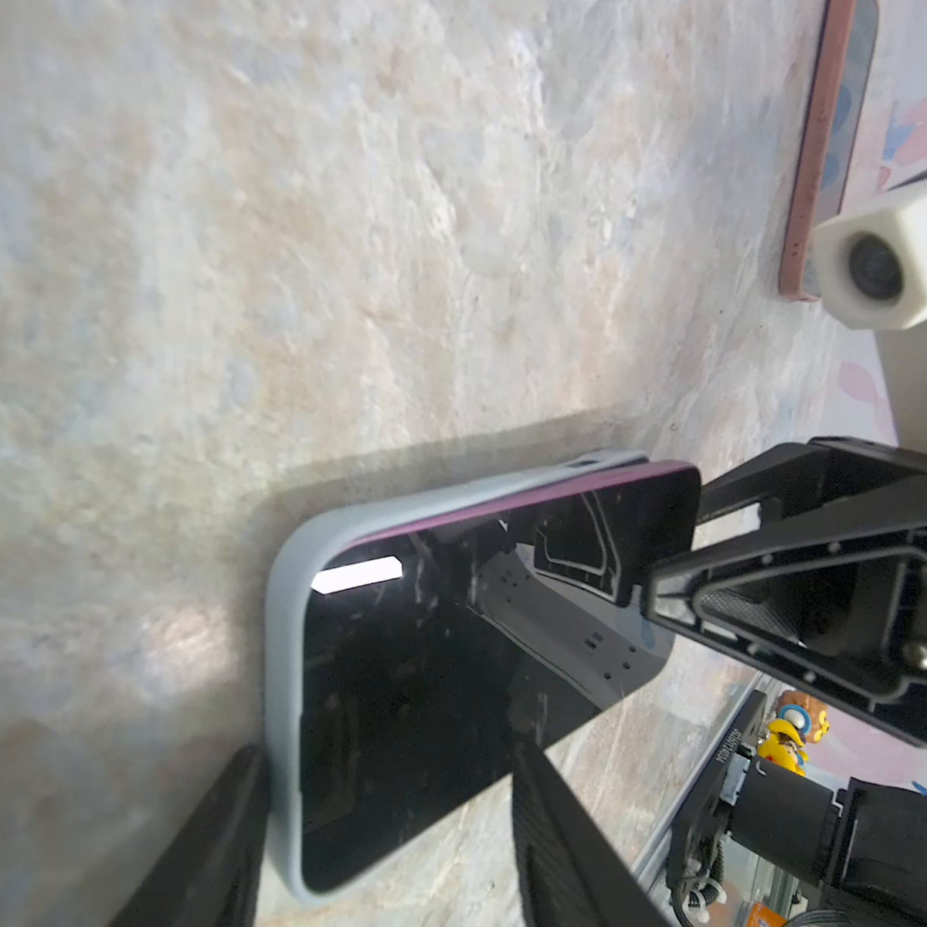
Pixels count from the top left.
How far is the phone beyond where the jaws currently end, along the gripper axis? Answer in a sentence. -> The axial distance from the jaws to the phone is 24 mm.
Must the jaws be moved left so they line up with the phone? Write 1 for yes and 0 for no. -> 0
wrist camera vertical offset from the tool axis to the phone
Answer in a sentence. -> Looking through the wrist camera, the vertical separation between the gripper's forward line and the phone is 11 mm up.
